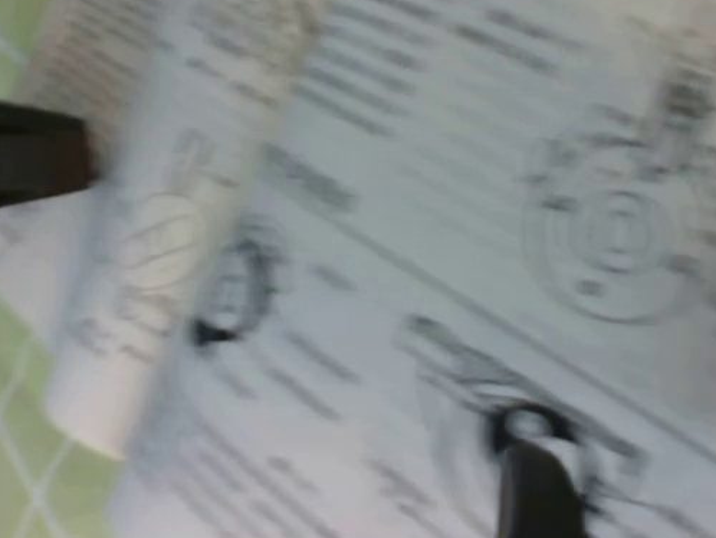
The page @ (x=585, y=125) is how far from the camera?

16.4 centimetres

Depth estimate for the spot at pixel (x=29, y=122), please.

27.6 centimetres

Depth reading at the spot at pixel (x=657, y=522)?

14.4 centimetres

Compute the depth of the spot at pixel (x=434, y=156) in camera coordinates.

18.3 centimetres

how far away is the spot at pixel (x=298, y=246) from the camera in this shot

20.3 centimetres

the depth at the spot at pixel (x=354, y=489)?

18.0 centimetres

